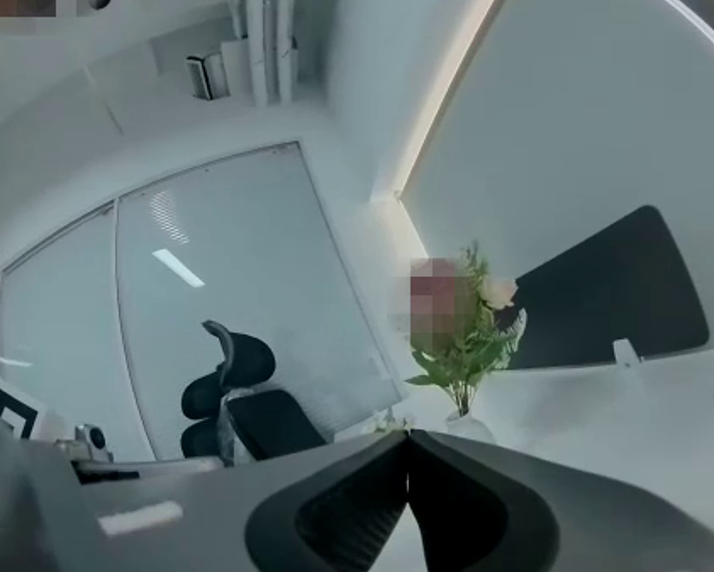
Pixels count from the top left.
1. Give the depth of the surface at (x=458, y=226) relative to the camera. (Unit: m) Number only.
0.907
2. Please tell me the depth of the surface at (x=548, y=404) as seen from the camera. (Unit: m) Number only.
0.347
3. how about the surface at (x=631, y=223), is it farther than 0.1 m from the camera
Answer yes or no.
yes
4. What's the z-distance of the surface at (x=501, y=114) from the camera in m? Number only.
0.562
